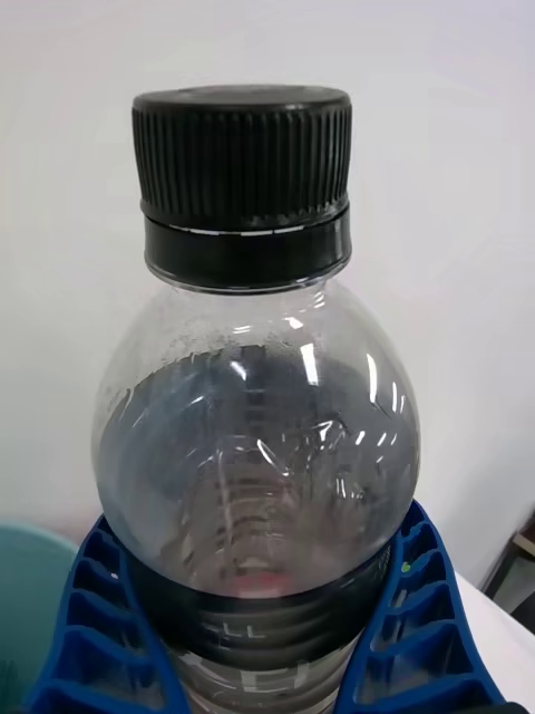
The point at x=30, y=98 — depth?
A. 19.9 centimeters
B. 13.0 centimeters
A.
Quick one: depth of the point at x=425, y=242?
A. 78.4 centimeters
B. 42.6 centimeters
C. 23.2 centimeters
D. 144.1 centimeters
B.
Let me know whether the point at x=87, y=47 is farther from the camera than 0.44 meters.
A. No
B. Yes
A.
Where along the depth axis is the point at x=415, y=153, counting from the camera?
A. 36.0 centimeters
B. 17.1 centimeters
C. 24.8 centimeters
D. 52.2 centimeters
A.
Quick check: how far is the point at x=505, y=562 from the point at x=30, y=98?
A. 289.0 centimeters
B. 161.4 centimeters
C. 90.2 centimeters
B.
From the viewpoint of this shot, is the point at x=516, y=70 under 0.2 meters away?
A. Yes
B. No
B.
